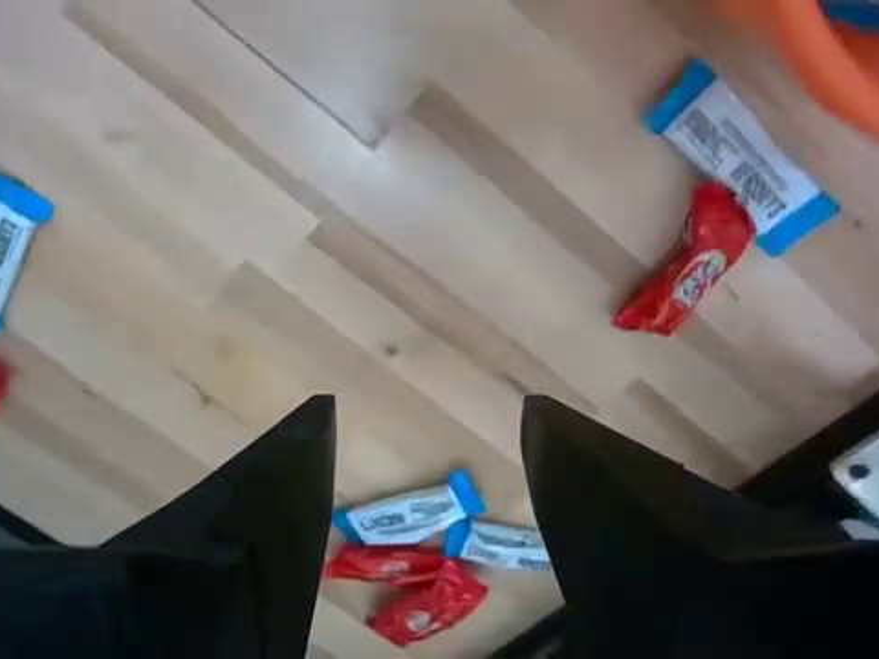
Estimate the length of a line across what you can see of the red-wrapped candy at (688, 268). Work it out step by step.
Actual size ≈ 7.2 cm
Edges: (648, 332), (735, 196)
Size in pixels = sqrt((735 - 648)^2 + (332 - 196)^2) = 161 px
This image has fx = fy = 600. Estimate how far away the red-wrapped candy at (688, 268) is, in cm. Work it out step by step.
Distance = focal length * actual size / size in pixels = 600 * 7.2 / 161 = 26.8 cm
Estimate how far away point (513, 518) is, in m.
0.372
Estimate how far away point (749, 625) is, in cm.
5.3
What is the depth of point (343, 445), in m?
0.364
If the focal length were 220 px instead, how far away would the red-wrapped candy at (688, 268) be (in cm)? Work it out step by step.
Distance = focal length * actual size / size in pixels = 220 * 7.2 / 161 = 9.8 cm
